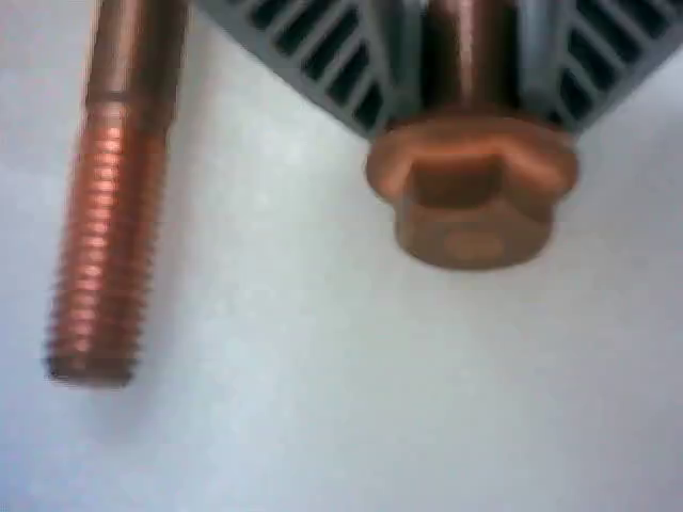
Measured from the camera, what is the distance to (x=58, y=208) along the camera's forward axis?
108 millimetres

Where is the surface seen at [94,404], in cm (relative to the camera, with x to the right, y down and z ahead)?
(-6.1, 4.0, 12.7)

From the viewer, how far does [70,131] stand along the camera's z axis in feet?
0.335

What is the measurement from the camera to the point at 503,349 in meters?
0.126

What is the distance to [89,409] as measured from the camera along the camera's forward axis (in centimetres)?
12.7

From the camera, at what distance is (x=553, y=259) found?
0.384 ft

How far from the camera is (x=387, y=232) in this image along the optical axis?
0.371ft

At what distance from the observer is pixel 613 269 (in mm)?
119

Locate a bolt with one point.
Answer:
[470, 192]

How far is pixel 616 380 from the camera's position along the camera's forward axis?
0.429 ft

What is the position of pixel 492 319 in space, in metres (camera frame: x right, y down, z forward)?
(0.041, 0.018, 0.122)
